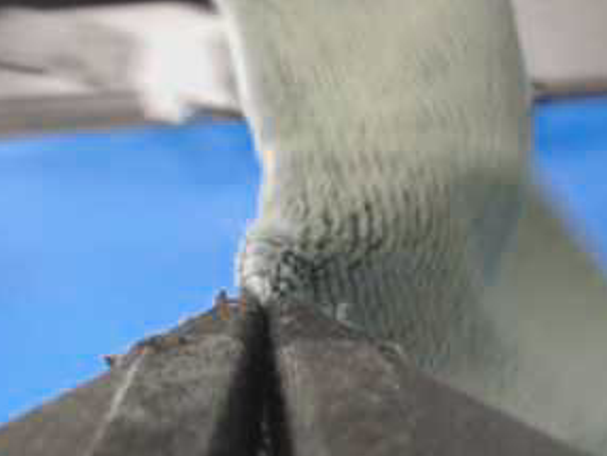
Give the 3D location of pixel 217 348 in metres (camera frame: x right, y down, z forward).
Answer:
(-0.008, 0.011, 0.129)

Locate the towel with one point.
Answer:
(374, 126)

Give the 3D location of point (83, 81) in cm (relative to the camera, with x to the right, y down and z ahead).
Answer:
(-15.5, -10.3, 97.4)

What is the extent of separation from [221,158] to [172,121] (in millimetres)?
50

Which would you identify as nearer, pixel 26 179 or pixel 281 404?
pixel 281 404

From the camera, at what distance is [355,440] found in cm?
10.1

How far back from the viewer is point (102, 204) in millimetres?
893

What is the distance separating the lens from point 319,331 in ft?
0.445

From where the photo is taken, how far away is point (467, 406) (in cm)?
10.9

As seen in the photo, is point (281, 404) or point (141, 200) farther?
point (141, 200)

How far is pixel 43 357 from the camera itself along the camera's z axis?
0.809m

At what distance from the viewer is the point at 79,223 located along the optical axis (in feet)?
2.892

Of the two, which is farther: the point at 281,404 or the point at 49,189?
the point at 49,189

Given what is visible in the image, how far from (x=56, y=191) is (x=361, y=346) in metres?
0.790

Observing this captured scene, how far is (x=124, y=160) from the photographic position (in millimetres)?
920

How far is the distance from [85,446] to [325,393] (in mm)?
23

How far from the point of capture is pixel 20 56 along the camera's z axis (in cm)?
99.5

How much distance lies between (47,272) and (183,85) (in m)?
0.186
